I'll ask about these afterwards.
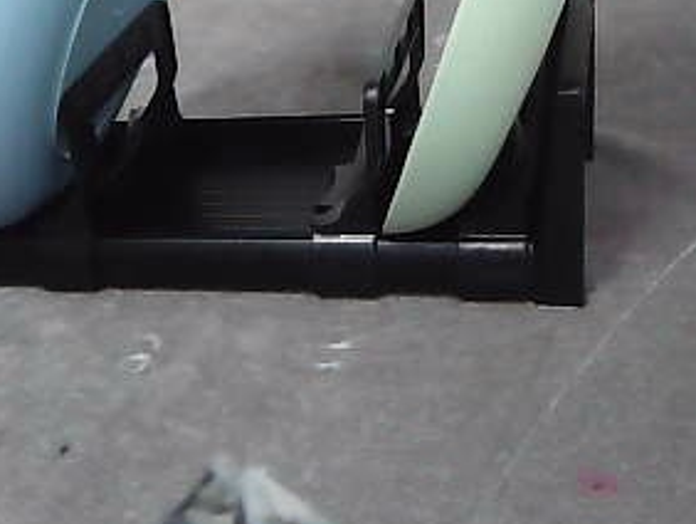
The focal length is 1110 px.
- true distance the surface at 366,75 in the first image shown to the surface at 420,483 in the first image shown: 294 mm
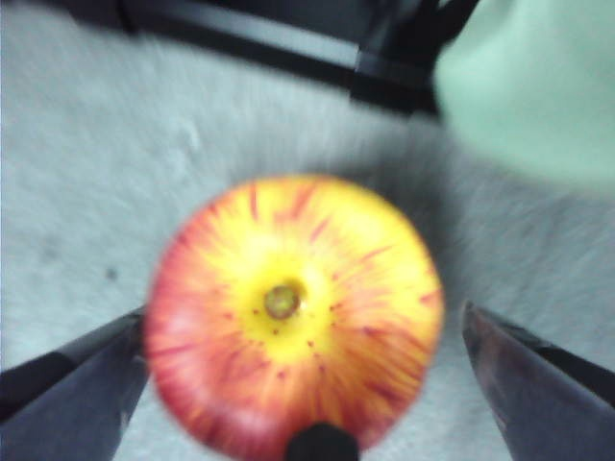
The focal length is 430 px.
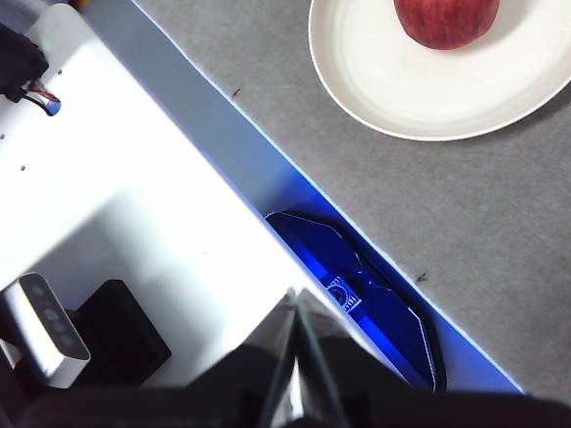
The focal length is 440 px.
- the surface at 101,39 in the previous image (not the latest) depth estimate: 172 mm
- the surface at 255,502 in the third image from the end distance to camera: 117 mm
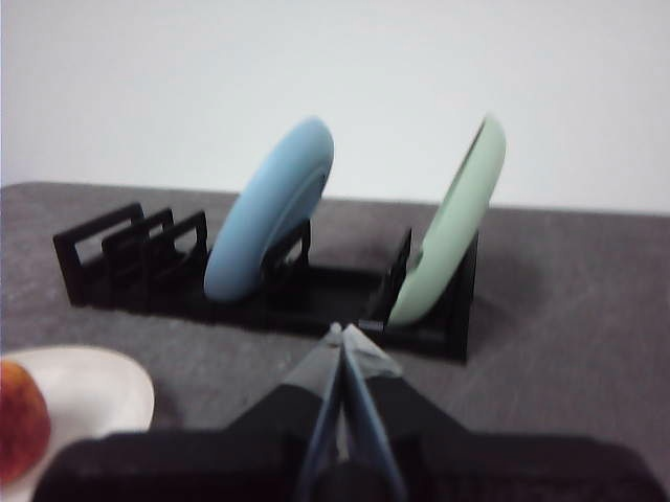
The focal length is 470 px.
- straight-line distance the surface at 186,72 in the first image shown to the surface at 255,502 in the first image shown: 501 mm
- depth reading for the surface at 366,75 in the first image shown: 562 mm
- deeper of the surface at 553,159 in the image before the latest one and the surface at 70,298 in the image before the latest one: the surface at 70,298 in the image before the latest one
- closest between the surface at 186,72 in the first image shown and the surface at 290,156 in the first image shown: the surface at 290,156 in the first image shown
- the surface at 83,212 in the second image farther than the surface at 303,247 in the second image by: 68 mm
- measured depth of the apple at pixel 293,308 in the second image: 93 mm
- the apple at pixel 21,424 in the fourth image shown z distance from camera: 274 mm
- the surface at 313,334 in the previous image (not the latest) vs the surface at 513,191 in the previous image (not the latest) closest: the surface at 313,334 in the previous image (not the latest)
